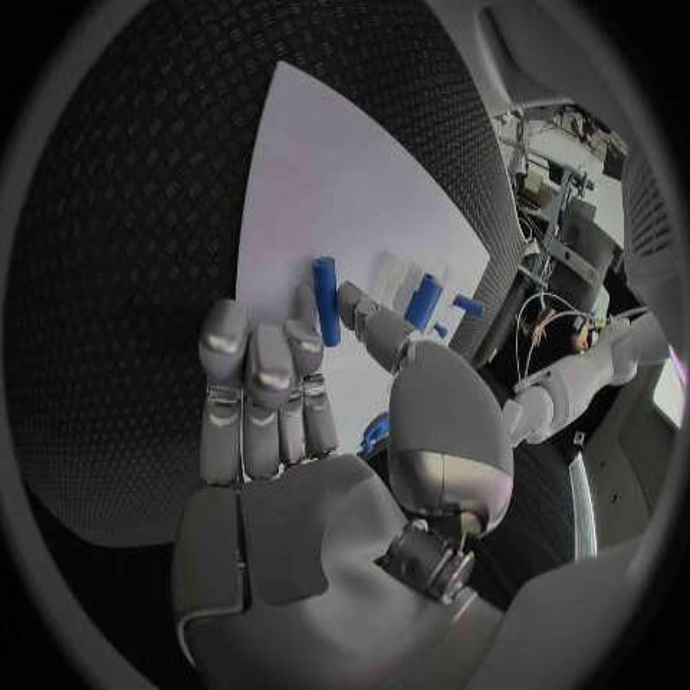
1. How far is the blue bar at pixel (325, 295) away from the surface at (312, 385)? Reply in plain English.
Going straight from the blue bar at pixel (325, 295) to the surface at (312, 385) covers 5.0 cm.
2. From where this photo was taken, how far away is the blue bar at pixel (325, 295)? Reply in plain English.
From where the picture was taken, the blue bar at pixel (325, 295) is about 13.3 cm away.
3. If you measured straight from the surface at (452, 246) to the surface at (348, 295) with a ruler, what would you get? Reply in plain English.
The Euclidean distance from the surface at (452, 246) to the surface at (348, 295) measures 16.4 cm.
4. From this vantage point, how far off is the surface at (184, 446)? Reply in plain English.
The camera sees the surface at (184, 446) at a depth of 14.2 cm.
